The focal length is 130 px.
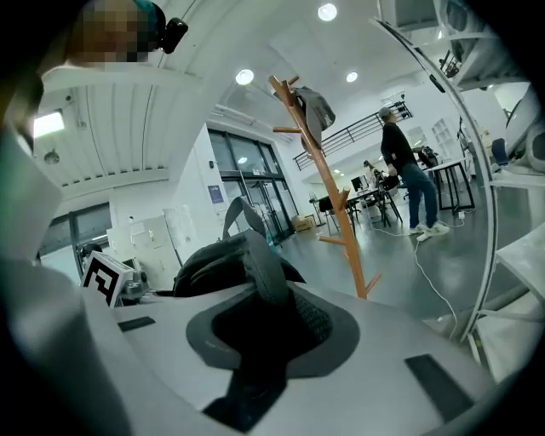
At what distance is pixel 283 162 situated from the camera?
18.041 feet

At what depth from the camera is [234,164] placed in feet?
12.759

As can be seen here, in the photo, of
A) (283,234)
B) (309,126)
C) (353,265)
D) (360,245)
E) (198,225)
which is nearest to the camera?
(309,126)

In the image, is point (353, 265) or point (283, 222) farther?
point (283, 222)

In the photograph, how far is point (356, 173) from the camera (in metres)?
4.883

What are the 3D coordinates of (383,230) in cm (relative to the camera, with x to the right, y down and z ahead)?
(193.3, 22.0, 188.7)

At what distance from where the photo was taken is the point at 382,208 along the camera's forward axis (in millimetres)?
1961

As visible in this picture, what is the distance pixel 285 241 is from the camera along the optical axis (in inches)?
170.60

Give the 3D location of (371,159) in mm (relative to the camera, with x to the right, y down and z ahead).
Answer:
(4008, -2432, 4327)

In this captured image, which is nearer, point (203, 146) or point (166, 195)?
point (166, 195)

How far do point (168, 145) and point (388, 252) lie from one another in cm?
344.7

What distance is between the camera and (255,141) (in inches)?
196.51

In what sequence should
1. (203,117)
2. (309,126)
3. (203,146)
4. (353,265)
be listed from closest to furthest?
(309,126) → (353,265) → (203,117) → (203,146)

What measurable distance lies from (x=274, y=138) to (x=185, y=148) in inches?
194.62

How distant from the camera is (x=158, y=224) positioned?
1.541m

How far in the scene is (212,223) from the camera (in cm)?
260.1

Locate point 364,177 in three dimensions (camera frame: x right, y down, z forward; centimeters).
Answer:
(310.1, -140.5, 381.0)

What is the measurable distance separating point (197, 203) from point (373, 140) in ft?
21.321

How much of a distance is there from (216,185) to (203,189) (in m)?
0.390

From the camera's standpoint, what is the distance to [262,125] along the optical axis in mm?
4569

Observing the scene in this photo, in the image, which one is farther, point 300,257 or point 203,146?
point 203,146

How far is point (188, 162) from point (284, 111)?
171.82 inches

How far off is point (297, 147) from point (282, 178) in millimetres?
2035
